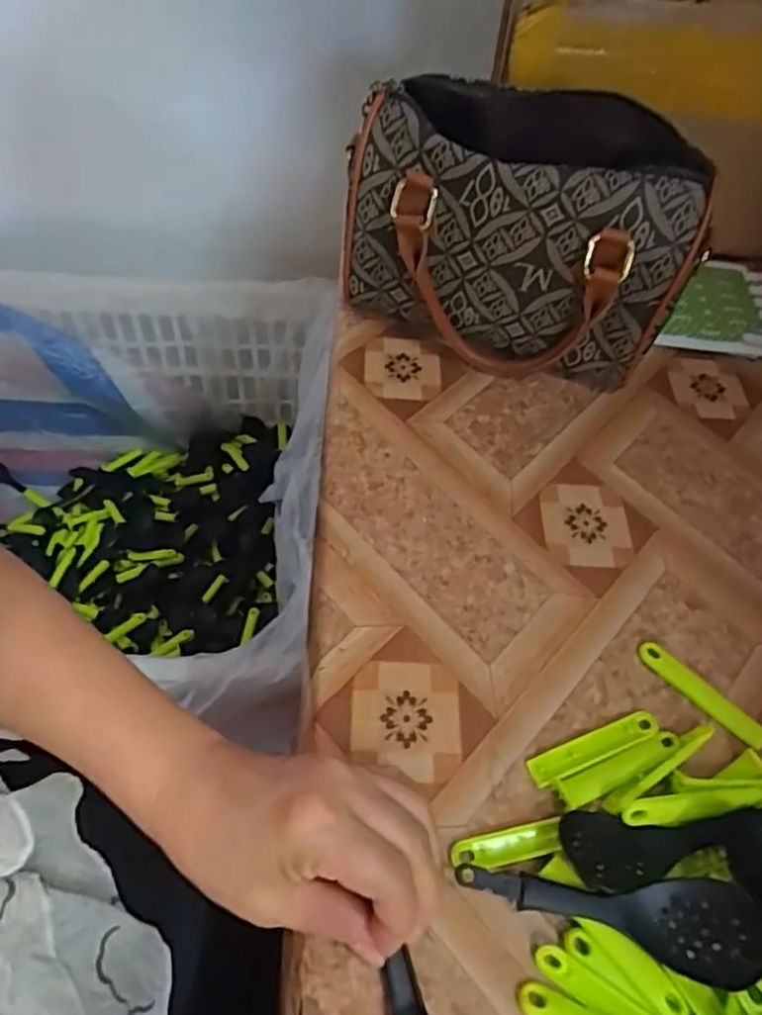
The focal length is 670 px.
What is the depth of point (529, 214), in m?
0.428
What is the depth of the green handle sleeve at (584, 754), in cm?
35.5
